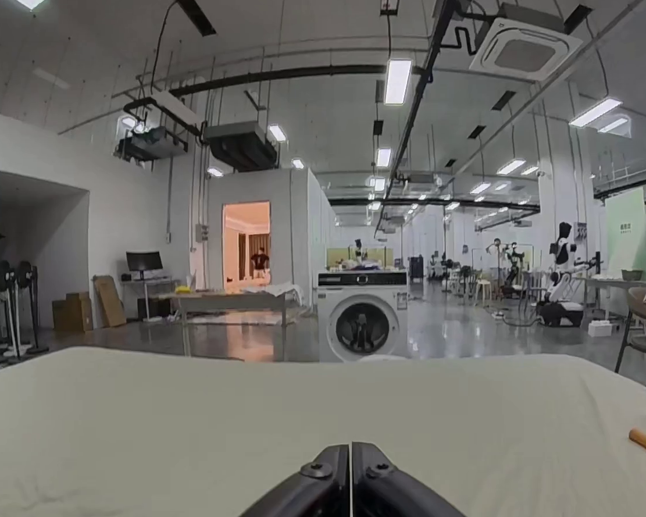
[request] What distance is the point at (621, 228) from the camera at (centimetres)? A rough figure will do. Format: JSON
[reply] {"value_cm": 382}
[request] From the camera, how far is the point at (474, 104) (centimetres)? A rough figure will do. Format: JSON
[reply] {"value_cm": 752}
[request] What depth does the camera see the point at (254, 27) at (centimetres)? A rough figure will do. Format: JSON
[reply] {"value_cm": 513}
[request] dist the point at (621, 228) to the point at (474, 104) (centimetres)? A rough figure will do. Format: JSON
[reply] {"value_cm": 515}
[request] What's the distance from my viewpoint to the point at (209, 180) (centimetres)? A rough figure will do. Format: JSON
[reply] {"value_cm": 732}
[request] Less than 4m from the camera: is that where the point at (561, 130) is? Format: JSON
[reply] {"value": false}
